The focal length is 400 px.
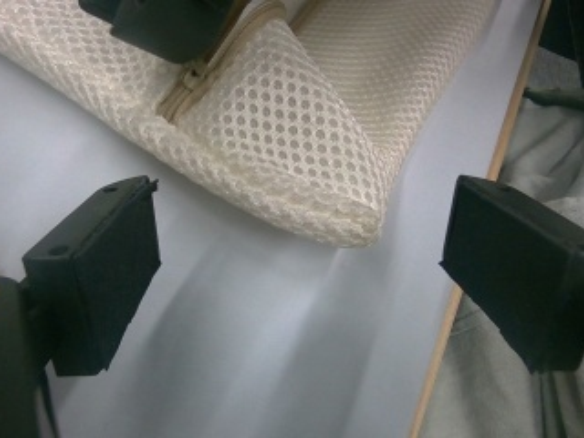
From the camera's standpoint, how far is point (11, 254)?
0.352ft

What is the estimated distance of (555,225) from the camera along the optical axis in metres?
0.07

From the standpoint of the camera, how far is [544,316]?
7.2cm

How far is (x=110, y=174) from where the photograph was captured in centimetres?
12.5

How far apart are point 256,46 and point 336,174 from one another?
1.83 inches

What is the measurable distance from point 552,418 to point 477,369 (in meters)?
0.03

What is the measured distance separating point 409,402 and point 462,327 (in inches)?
3.61

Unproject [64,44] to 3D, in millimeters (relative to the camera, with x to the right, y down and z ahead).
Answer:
(-75, -58, 126)

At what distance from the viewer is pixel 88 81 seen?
123 mm

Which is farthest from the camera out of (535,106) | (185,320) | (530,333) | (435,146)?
(535,106)

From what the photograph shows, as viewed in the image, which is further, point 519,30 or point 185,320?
point 519,30

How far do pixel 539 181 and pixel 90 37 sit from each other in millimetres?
246

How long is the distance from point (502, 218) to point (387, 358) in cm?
6.1

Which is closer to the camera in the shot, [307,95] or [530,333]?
[530,333]

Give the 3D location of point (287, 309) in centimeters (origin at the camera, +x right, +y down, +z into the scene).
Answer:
(-0.2, 2.7, 12.0)

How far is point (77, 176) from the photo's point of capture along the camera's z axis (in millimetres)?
123

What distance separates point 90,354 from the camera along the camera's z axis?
0.06 m

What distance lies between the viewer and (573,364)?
74 mm

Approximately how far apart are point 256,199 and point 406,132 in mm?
74

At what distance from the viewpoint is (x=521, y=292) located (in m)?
0.08

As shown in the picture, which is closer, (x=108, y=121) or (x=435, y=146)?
(x=108, y=121)

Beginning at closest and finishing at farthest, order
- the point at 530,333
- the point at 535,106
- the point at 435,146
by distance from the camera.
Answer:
the point at 530,333
the point at 435,146
the point at 535,106

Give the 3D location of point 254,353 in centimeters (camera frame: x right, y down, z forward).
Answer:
(-1.1, 3.8, 11.2)
